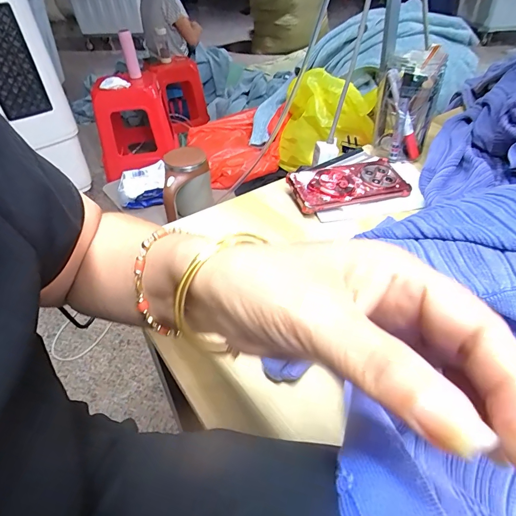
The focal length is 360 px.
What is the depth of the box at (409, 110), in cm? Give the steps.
Edges: (431, 44), (398, 160)
Physical size ≈ 19.0 cm
Size in the image = √((431 - 398)² + (160 - 44)²) = 121 px
Distance = focal length · physical size / size in the image = 360 · 19.0 / 121 = 56.5 cm
